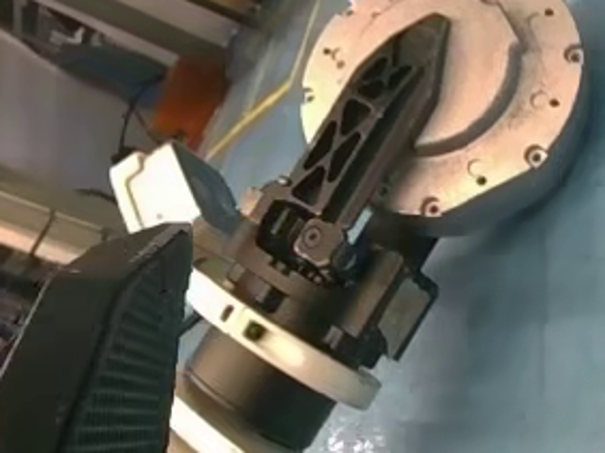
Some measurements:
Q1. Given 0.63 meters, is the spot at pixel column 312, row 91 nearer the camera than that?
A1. yes

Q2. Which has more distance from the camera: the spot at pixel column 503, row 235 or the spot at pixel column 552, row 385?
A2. the spot at pixel column 503, row 235

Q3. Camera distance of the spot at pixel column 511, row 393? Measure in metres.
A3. 0.259 meters

